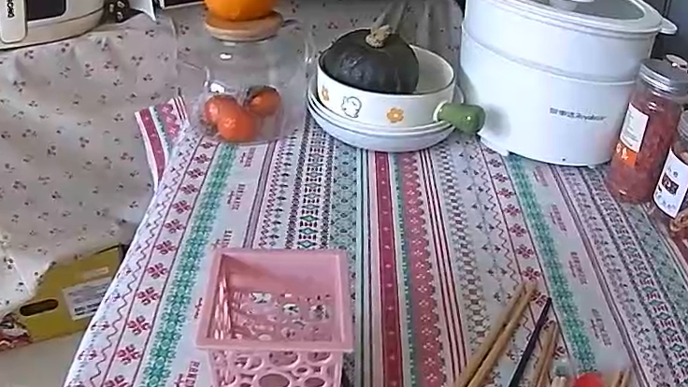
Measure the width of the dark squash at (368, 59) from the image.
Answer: 3.9 inches.
